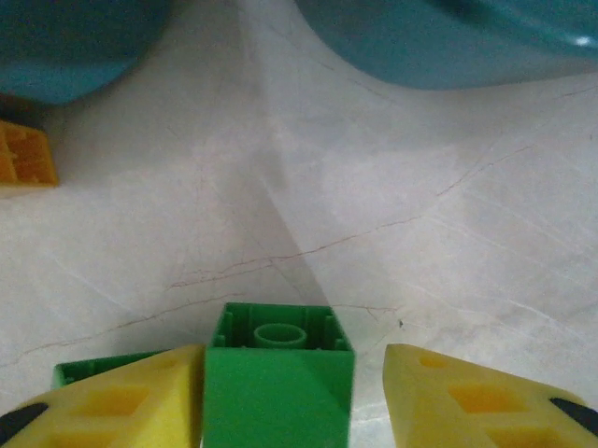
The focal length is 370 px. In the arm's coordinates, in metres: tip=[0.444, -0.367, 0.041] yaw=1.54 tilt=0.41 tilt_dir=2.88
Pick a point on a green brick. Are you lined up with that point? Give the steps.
Green brick: pixel (277, 383)
Going straight down, the gripper lands at: (296, 363)
Error right in the image ≈ -0.005 m
Error up in the image ≈ 0.004 m
Image right, in the arm's axes = (cos(yaw), sin(yaw)) = (cos(1.54), sin(1.54)) = (0.031, 1.000)
Image up, in the arm's axes = (-sin(yaw), cos(yaw)) = (-1.000, 0.031)
Move = error right × image right + error up × image up = -0.005 × (0.031, 1.000) + 0.004 × (-1.000, 0.031) = (-0.004, -0.005) m
Goal = tip + move = (0.444, -0.367) + (-0.004, -0.005) = (0.440, -0.372) m
Length of the move = √((-0.004)² + (-0.005)²) = 0.006 m
Lined up (within 0.02 m)? 0.006 < 0.02, so yes
